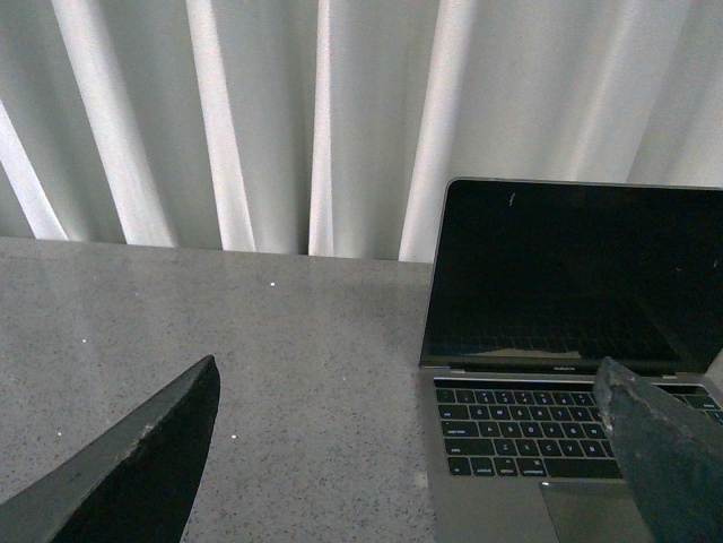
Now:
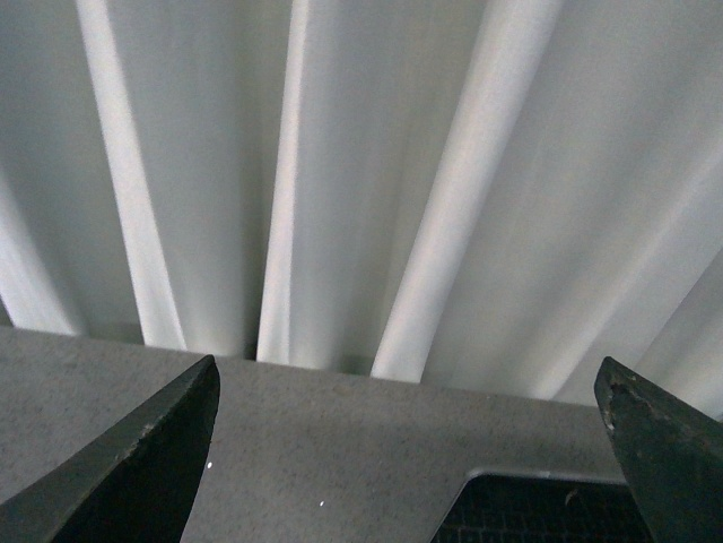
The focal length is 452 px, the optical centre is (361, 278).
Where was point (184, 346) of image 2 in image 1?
[254, 247]
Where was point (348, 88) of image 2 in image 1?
[360, 19]
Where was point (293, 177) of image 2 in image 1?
[328, 85]
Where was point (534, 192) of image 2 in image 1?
[504, 91]
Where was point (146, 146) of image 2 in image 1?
[229, 74]
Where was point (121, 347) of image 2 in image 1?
[208, 251]
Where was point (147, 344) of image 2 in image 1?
[226, 246]
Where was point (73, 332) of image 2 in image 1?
[172, 241]
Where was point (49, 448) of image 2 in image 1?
[171, 302]
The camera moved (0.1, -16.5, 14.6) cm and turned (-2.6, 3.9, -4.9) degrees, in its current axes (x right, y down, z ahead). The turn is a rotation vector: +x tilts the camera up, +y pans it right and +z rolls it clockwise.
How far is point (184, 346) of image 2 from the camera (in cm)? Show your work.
Match in image 1: (254, 247)
Lens distortion: small
With the camera's turn undone = (254, 247) rotated by (2.6, -3.9, 4.9) degrees = (224, 215)
Parallax in y = 215 - 346 = -131 px
Pixels from centre = 215 - 278 = -63 px
Depth = (focal length × move down - pixels from centre × move ahead) / parallax = (452 × (-16.5) - (-63) × 14.6) / (-131) = (-7458 - (-919.8)) / (-131) = -6538.2 / (-131) = 49.9 cm
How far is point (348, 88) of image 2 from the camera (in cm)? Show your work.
Match in image 1: (360, 19)
Lens distortion: small
With the camera's turn undone = (360, 19) rotated by (2.6, -3.9, 4.9) degrees = (352, -10)
Parallax in y = -10 - 88 = -98 px
Pixels from centre = -10 - 278 = -288 px
Depth = (focal length × move down - pixels from centre × move ahead) / parallax = (452 × (-16.5) - (-288) × 14.6) / (-98) = (-7458 - (-4204.8)) / (-98) = -3253.2 / (-98) = 33.2 cm
